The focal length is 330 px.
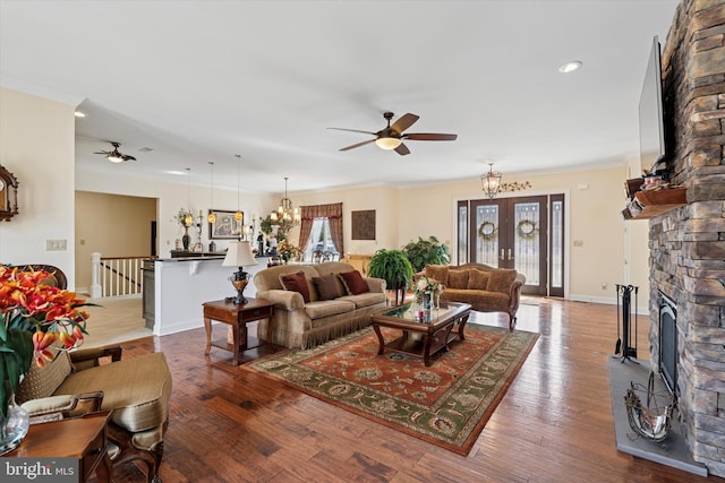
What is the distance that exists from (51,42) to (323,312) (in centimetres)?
341

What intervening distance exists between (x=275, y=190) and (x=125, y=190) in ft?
12.6

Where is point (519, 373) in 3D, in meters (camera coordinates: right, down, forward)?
(1.54, 1.30, 3.25)

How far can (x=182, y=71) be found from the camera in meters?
3.00

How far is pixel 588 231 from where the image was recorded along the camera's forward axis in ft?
22.0

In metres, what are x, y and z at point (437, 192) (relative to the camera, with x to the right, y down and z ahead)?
(1.95, -1.26, 8.57)

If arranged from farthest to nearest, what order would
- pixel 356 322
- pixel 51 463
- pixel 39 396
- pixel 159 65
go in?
pixel 356 322
pixel 159 65
pixel 39 396
pixel 51 463

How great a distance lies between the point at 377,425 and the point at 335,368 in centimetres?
107

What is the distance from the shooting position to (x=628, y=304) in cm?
346

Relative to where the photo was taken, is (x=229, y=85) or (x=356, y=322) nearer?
(x=229, y=85)

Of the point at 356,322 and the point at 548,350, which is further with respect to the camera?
the point at 356,322

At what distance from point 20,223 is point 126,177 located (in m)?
4.67

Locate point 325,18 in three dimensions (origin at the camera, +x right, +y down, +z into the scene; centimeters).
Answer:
(-25, -153, 227)

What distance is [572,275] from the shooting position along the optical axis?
22.6 ft

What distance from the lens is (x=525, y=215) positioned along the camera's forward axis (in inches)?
292

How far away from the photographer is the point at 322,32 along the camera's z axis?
95.3 inches

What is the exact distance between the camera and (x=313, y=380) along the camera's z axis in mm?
3062

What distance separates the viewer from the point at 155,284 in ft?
15.3

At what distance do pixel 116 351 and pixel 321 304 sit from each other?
219cm

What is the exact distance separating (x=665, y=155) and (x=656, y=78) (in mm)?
512

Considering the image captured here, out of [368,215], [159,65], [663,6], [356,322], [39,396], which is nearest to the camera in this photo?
[39,396]

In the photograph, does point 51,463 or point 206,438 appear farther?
point 206,438

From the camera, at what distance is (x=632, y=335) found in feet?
14.5
